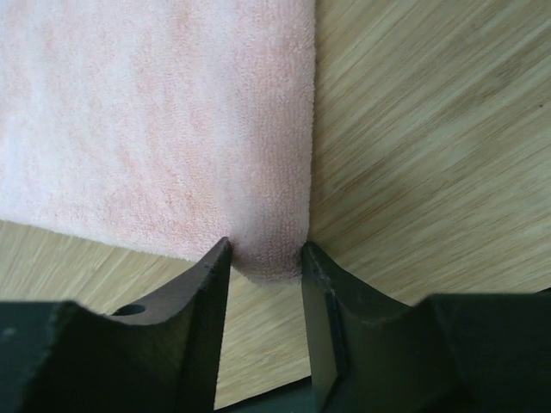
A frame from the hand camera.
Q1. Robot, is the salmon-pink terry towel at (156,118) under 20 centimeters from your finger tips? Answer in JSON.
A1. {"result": true}

